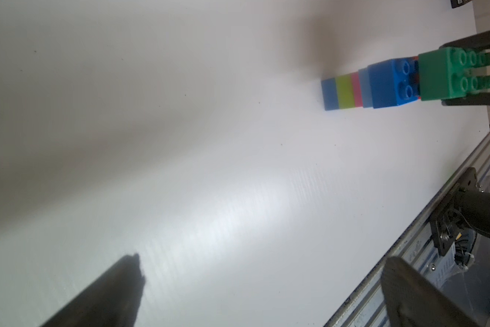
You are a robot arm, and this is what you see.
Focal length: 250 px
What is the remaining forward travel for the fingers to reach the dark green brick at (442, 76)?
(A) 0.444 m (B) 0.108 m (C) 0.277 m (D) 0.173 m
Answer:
(B)
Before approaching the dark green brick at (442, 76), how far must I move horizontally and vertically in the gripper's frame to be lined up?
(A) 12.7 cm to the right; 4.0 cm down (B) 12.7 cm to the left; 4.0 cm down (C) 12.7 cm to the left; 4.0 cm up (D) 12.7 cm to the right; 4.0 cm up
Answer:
(D)
